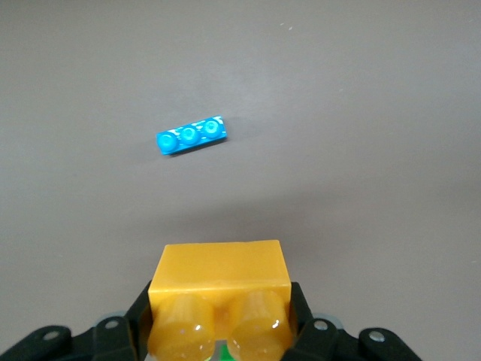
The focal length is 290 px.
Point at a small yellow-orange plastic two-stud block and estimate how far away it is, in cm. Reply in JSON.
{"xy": [214, 291], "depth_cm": 12.6}
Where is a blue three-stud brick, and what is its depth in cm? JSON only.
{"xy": [207, 131], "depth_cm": 39.5}
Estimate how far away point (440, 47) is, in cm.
44.2
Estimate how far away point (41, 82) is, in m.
0.430
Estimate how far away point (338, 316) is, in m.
0.484
